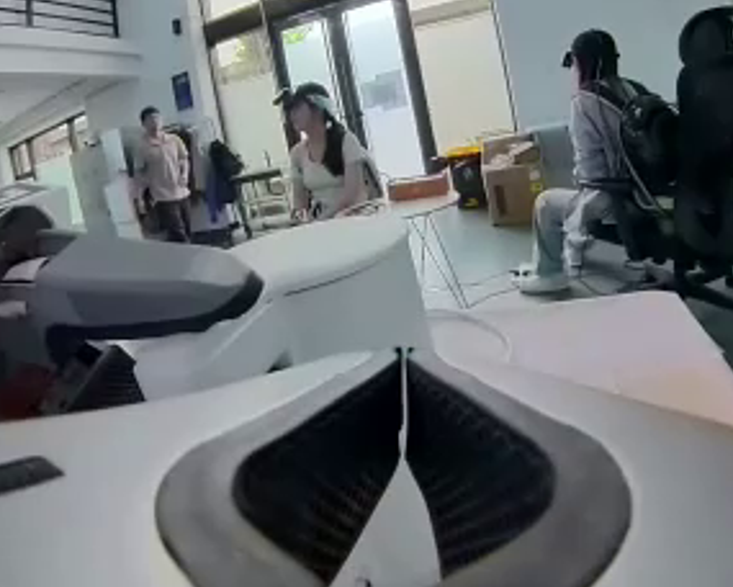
[request] Which is farther from the spot the photo was taken from, the point at (538, 276) or the point at (675, 63)?
[reply] The point at (675, 63).
[request] distance camera the point at (196, 166)
[reply] 448 cm.
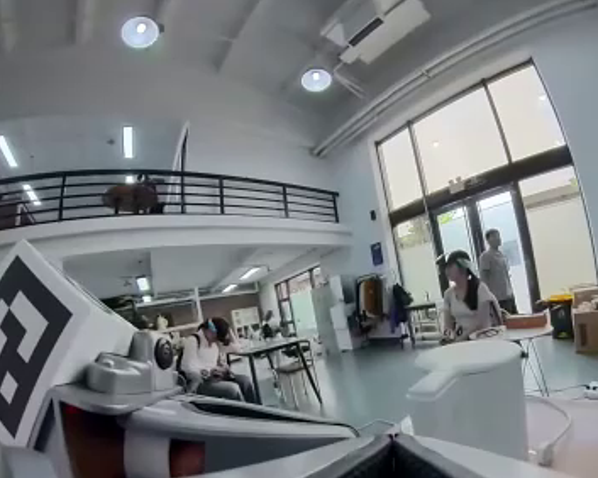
[request] Which is farther from the spot the photo was taken from, the point at (422, 319) or the point at (336, 217)?
[reply] The point at (336, 217).
[request] distance camera the point at (442, 150)
[reply] 434 cm.
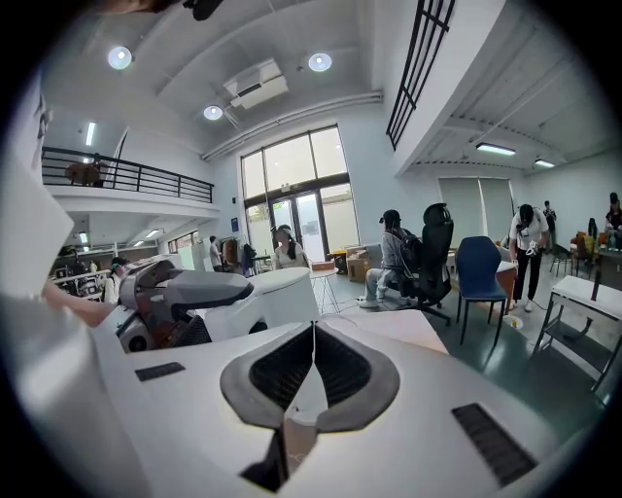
[request] Which is farther from the spot the photo was taken from, the point at (273, 166) or the point at (282, 263)?
[reply] The point at (273, 166).
[request] distance camera the point at (362, 266)
[reply] 305 cm.
